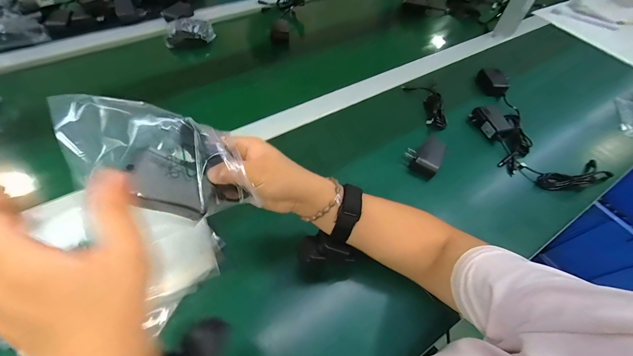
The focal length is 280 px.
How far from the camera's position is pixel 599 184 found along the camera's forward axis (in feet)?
1.66

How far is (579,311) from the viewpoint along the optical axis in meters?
0.19

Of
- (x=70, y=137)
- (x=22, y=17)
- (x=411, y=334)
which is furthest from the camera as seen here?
(x=22, y=17)

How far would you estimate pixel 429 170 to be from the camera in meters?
0.47

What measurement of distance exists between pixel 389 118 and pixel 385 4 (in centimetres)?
68.6

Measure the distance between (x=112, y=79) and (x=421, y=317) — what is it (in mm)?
840

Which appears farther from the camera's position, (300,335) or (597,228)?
(597,228)

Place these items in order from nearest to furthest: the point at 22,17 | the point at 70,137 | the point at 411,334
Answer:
the point at 70,137
the point at 411,334
the point at 22,17

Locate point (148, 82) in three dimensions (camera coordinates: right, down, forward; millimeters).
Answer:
(-449, -256, 747)

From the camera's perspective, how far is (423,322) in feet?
1.11

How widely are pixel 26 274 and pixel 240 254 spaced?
0.27 metres

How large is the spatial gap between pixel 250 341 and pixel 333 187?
0.710 ft

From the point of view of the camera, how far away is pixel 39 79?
2.058 ft

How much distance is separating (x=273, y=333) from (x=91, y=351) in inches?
9.36

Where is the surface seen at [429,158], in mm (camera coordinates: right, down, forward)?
(216, -37, 536)

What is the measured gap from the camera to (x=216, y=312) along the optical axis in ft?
1.17

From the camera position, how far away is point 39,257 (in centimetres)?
13.6

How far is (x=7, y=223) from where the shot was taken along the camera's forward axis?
5.43 inches

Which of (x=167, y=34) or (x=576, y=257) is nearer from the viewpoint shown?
(x=167, y=34)

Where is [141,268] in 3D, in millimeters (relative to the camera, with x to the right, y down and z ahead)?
(-106, 55, 171)

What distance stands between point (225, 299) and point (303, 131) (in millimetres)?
442

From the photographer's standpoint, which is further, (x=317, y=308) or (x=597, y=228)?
(x=597, y=228)

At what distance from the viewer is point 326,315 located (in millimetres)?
362
